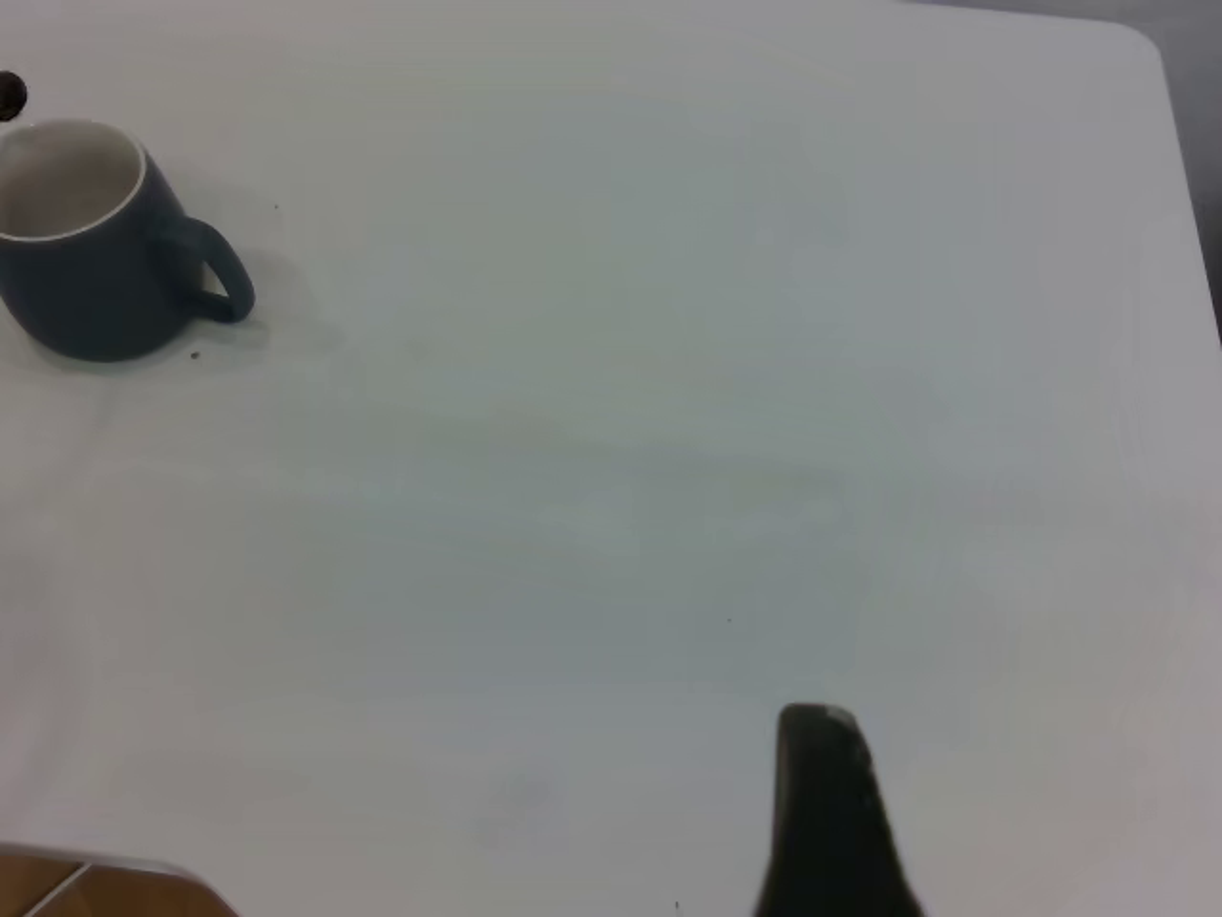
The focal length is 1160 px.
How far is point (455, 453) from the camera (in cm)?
53.3
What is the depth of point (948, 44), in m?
0.675
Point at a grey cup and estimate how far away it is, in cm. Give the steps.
Location: (96, 239)
Opposite edges: (127, 136), (127, 360)
Apparent span = 360 - 136 = 224 px
True span: about 10.3 cm
Distance from the camera = focal length * true span / apparent span = 1160 * 10.3 / 224 = 53.3 cm
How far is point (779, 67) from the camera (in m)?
0.664
